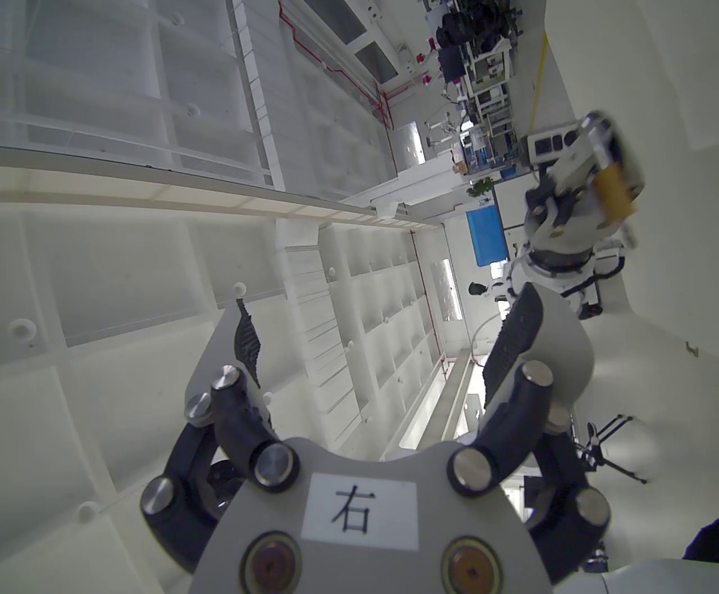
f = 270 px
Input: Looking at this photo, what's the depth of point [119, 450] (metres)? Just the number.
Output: 1.952
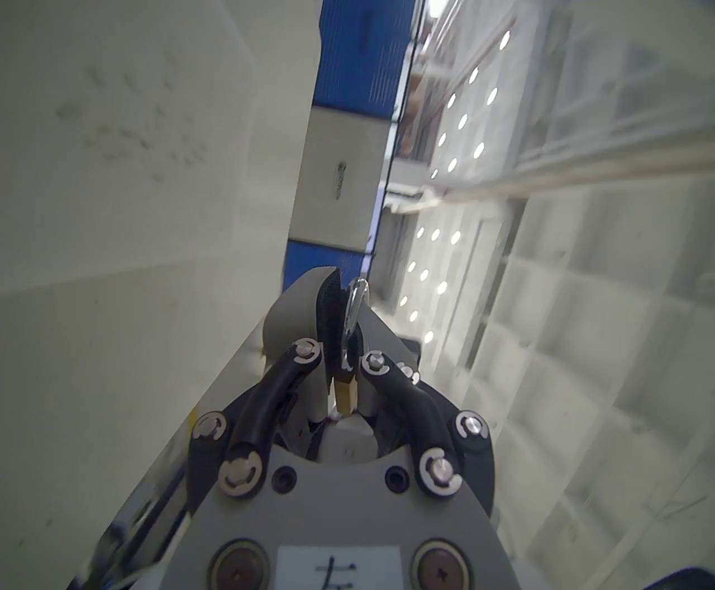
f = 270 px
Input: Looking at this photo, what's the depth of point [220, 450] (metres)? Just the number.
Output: 0.070
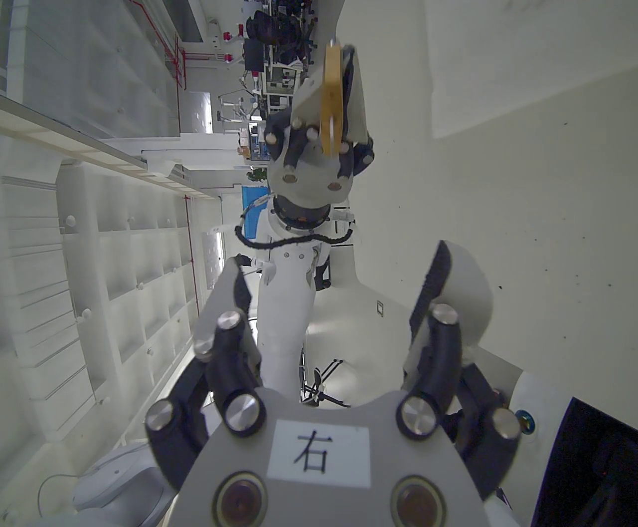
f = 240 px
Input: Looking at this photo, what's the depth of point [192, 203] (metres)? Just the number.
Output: 5.510
